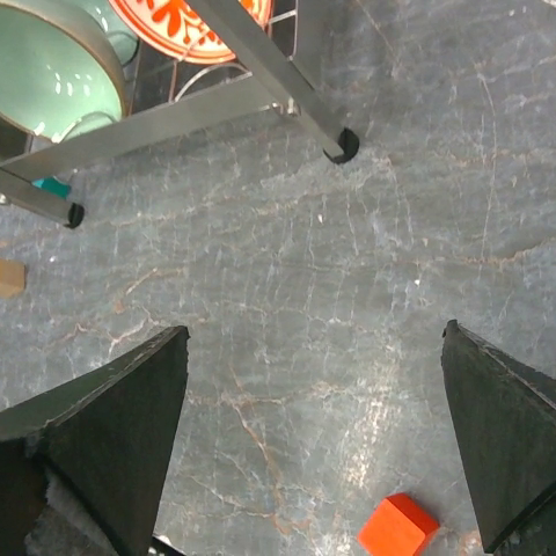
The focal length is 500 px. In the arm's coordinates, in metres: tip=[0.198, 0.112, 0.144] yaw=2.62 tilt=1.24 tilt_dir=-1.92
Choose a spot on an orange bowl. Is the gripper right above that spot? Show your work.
Orange bowl: pixel (167, 23)
Spot straight below the gripper: (434, 382)
Offset right in the image ≈ -0.155 m
Offset up in the image ≈ 0.251 m
Image right, in the arm's axes = (cos(yaw), sin(yaw)) = (cos(2.62), sin(2.62)) = (-0.867, 0.498)
Image up, in the arm's axes = (-sin(yaw), cos(yaw)) = (-0.498, -0.867)
Move = offset right × image right + offset up × image up = -0.155 × (-0.867, 0.498) + 0.251 × (-0.498, -0.867) = (0.009, -0.295) m
Target = tip + move = (0.198, 0.112) + (0.009, -0.295) = (0.207, -0.183) m
Distance to move = √(0.009² + (-0.295)²) = 0.295 m
Lined up (within 0.02 m)? 0.295 ≥ 0.02, so no
